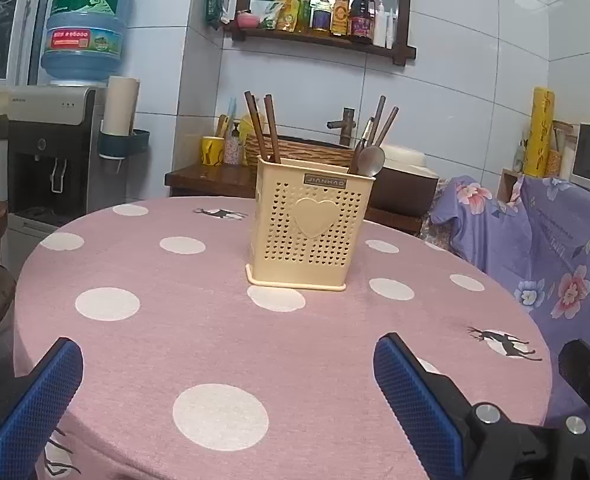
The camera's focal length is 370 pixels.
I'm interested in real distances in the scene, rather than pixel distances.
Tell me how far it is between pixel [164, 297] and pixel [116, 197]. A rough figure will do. ~86 cm
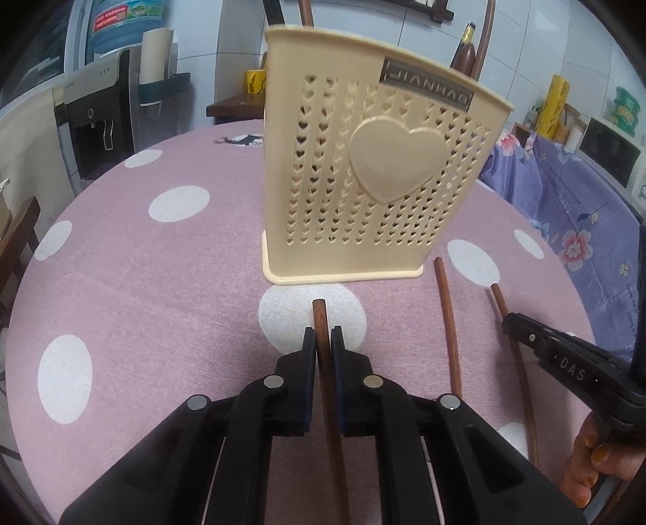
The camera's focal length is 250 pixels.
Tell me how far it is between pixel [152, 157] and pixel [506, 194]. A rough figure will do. ~91 cm
